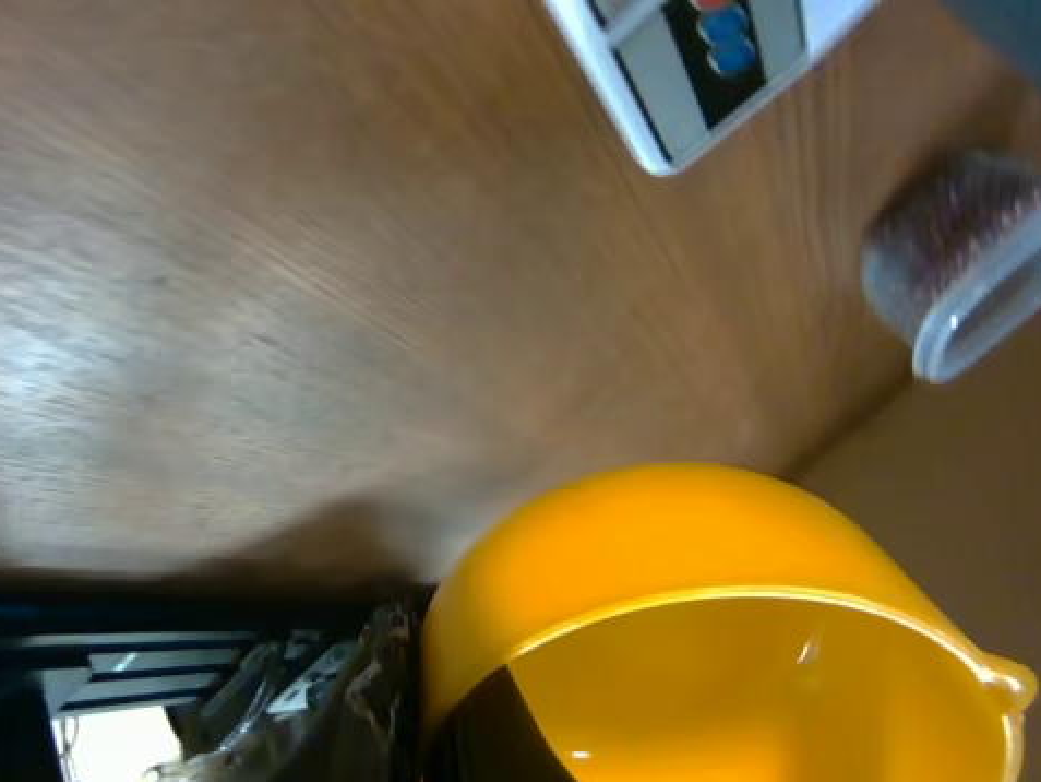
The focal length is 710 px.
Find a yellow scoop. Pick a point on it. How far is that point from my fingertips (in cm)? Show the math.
Where the fingertips would meet: at (435, 645), depth ≈ 9.5 cm
Yellow scoop: at (730, 652), depth ≈ 10.9 cm
Ahead = object depth − fingertip depth = 10.9 − 9.5 = 1.4 cm
Right of the fingertips ≈ 4.5 cm
Down from the fingertips ≈ 0.6 cm
Distance = √(ahead² + right² + down²) = √(1.4² + 4.5² + 0.6²) = 4.8 cm
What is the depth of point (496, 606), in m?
0.079
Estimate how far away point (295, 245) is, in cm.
21.1
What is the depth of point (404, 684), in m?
0.071
